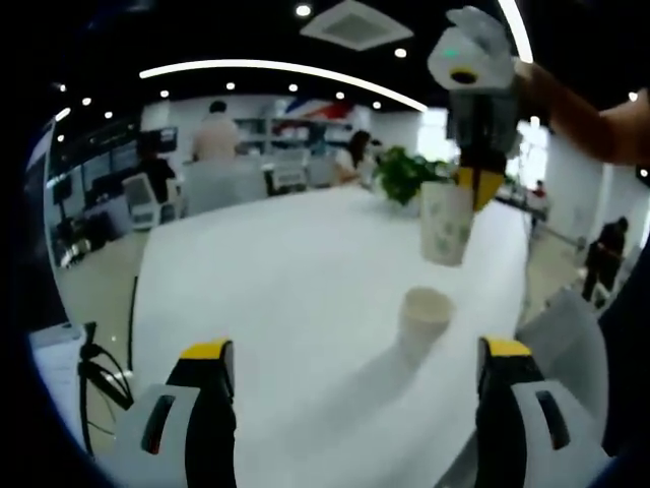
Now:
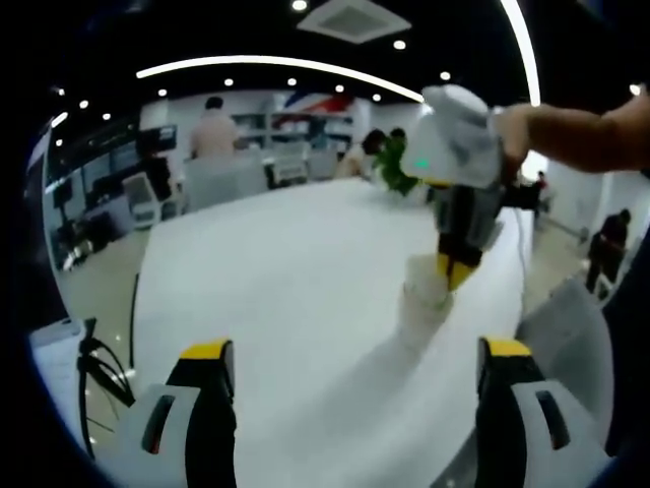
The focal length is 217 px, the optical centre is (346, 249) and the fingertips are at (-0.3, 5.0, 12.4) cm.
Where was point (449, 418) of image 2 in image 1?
[449, 423]
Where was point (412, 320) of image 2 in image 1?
[414, 329]
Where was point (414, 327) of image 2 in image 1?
[416, 337]
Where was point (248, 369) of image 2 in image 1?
[247, 373]
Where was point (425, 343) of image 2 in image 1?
[426, 352]
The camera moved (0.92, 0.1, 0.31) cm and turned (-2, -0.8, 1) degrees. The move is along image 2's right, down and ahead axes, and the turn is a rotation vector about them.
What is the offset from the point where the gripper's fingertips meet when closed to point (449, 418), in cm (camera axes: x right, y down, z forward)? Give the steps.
Same point in image 1: (449, 423)
Lens distortion: too large to triangulate
Depth by eye ≈ 19.1 cm
Right of the camera ≈ 13.2 cm
Down from the camera ≈ 21.6 cm
Offset = (right, down, depth) - fingertips = (13.2, 21.6, 19.1) - (-0.3, 5.0, 12.4) = (13.5, 16.6, 6.7) cm
Between the fingers? no
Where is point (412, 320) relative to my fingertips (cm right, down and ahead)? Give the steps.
Same point in image 1: (414, 329)
Lens distortion: small
Without the rotation = (414, 329) rotated by (2, 0.8, -1) degrees = (418, 320)
Parallax in x = 418 - 412 = 6 px, too small to triangulate
Depth by eye ≈ 25.2 cm
Right of the camera ≈ 8.3 cm
Down from the camera ≈ 8.9 cm
Offset = (right, down, depth) - fingertips = (8.3, 8.9, 25.2) - (-0.3, 5.0, 12.4) = (8.6, 3.9, 12.8) cm
Between the fingers? no
